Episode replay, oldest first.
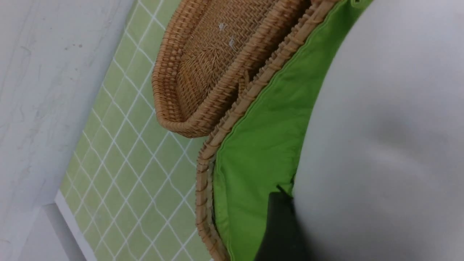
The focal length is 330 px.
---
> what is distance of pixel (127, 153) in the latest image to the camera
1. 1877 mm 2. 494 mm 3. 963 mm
2. 494 mm
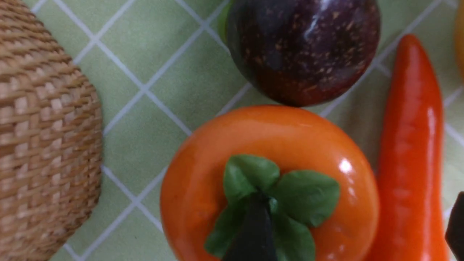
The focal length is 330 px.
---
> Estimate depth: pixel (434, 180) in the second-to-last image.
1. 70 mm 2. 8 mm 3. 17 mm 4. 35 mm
1. 70 mm
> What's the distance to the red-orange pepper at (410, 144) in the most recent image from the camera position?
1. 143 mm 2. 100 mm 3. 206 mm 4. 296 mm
1. 143 mm
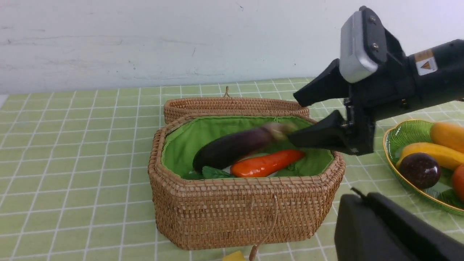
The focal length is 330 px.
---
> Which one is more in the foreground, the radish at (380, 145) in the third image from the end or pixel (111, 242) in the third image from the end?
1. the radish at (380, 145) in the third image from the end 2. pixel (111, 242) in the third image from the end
1. the radish at (380, 145) in the third image from the end
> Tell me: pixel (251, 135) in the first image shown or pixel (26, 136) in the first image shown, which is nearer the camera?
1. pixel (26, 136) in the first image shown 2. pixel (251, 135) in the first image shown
2. pixel (251, 135) in the first image shown
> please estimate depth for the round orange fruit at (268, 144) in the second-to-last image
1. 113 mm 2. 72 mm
1. 113 mm
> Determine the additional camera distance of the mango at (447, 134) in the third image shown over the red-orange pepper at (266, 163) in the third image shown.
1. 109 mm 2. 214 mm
1. 109 mm
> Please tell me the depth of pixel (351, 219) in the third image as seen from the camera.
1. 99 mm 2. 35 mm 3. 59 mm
1. 99 mm
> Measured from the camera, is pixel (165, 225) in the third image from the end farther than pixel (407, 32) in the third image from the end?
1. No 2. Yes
2. Yes
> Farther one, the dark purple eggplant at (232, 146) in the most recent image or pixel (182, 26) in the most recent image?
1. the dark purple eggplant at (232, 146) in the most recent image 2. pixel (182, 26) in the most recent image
2. pixel (182, 26) in the most recent image
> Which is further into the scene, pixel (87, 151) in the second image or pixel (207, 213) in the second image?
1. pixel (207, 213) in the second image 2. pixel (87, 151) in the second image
2. pixel (87, 151) in the second image
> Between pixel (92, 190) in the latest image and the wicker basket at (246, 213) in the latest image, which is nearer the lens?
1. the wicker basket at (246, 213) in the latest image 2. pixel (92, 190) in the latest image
1. the wicker basket at (246, 213) in the latest image
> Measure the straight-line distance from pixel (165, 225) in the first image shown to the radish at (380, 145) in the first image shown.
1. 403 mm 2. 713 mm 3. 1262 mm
1. 403 mm
